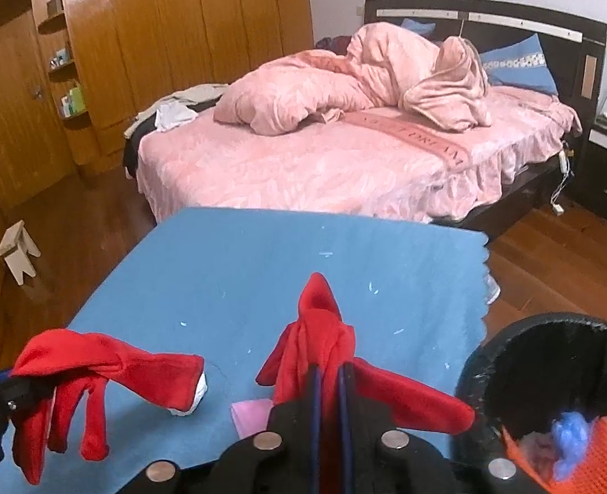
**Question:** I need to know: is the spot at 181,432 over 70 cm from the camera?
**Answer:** no

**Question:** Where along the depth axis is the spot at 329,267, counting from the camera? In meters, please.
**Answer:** about 0.477 m

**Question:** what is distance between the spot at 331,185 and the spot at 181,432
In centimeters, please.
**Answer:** about 61.7 cm

